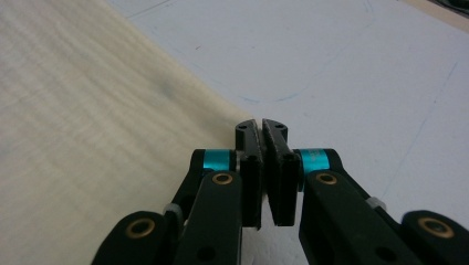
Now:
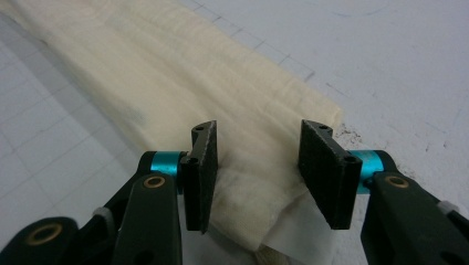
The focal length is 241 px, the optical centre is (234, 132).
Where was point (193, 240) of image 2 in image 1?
out of view
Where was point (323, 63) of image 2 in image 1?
hidden
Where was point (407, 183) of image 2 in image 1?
on the gripper
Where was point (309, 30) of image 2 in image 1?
[202, 120]
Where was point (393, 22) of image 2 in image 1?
[306, 112]
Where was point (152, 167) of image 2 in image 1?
on the gripper
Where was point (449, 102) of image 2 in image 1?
hidden
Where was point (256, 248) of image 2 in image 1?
out of view
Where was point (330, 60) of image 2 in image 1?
hidden
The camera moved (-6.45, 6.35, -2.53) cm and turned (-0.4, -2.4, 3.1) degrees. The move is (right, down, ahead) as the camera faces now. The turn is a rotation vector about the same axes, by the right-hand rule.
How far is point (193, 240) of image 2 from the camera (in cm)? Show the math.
In image 1: out of view, so can't triangulate
Depth by eye ≈ 9.6 cm
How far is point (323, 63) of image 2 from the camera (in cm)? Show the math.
In image 1: hidden, so can't triangulate
Depth by eye ≈ 14.9 cm
